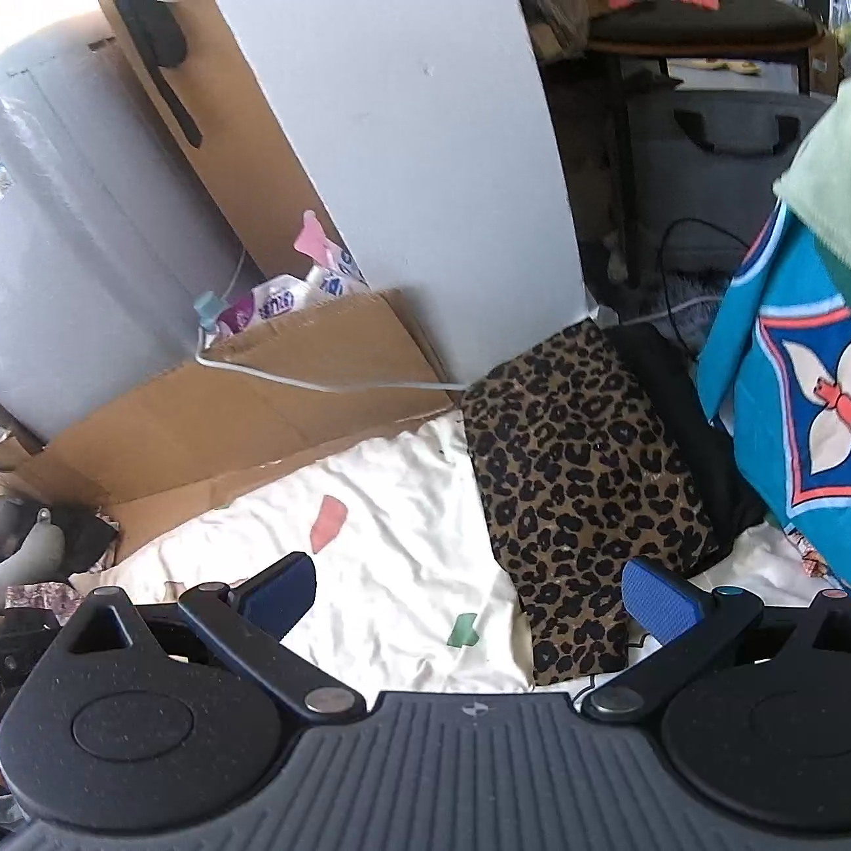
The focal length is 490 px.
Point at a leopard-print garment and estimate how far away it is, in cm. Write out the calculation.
Location: (586, 486)
Edge pixels: (489, 531), (686, 468)
Size in pixels = √((686 - 489)² + (531 - 468)²) = 207 px
Actual size ≈ 20.5 cm
Distance from the camera = focal length × actual size / size in pixels = 490 × 20.5 / 207 = 48.5 cm
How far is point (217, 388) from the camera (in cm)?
58.0
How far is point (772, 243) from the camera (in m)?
0.29
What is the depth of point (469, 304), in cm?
54.5
